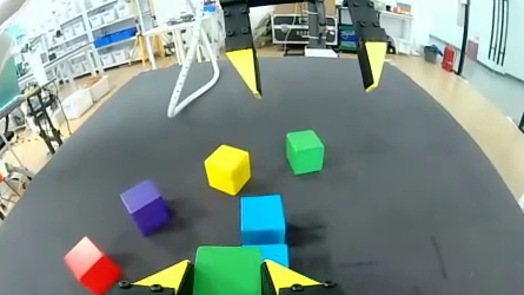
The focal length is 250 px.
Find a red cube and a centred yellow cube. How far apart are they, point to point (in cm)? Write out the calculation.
Red cube: at (88, 263), depth ≈ 14.8 cm
Centred yellow cube: at (226, 166), depth ≈ 21.5 cm
Gap across the image ≈ 12.0 cm
Depth gap = 21.5 - 14.8 = 6.7 cm
Total distance = √(gap across the image² + depth gap²) = √(12.0² + 6.7²) = 13.7 cm
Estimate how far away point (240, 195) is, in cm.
22.9
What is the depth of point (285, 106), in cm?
34.9
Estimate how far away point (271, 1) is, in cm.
17.9
